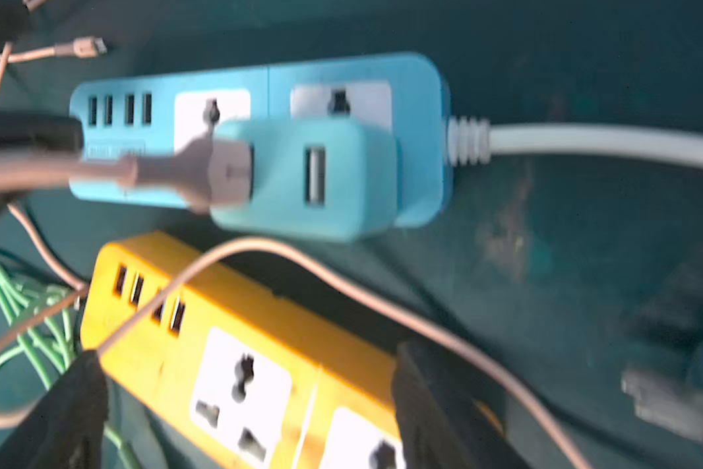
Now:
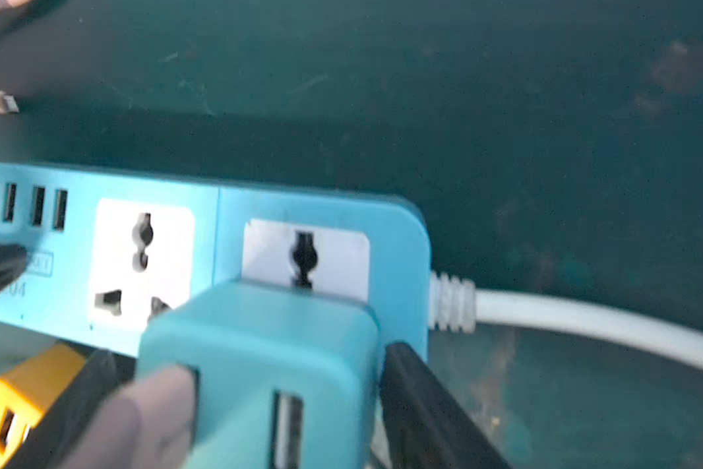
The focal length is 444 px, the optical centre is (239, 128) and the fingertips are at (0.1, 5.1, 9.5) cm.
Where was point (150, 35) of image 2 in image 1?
out of view
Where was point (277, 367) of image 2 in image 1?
[307, 131]
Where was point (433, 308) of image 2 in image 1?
[452, 144]
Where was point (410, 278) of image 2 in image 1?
[425, 110]
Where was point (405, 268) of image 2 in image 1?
[421, 103]
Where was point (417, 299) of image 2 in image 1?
[433, 126]
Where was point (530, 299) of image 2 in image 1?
[539, 127]
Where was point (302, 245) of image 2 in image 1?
[337, 102]
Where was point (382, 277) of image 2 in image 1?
[403, 113]
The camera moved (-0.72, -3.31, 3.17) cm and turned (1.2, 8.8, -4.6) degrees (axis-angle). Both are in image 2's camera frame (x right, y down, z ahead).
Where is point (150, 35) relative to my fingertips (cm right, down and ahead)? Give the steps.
Match in image 1: out of view, so can't triangulate
Estimated depth: about 18.0 cm
Right of the camera: about -3.6 cm
Down from the camera: about -3.5 cm
From the fingertips = (right, down, depth) - fingertips = (-3.6, -3.5, 18.0) - (0.1, 5.1, 9.5) = (-3.7, -8.6, 8.5) cm
Would closing now pinch that exact spot? no
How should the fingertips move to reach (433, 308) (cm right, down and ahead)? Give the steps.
Match in image 1: (452, 144)
Lens distortion: small, but non-square pixels can throw off triangulation
Estimated depth: about 11.7 cm
Right of the camera: about 5.1 cm
Down from the camera: about 4.4 cm
From the fingertips = (right, down, depth) - fingertips = (5.1, 4.4, 11.7) - (0.1, 5.1, 9.5) = (5.0, -0.7, 2.2) cm
Would closing now pinch that exact spot? no
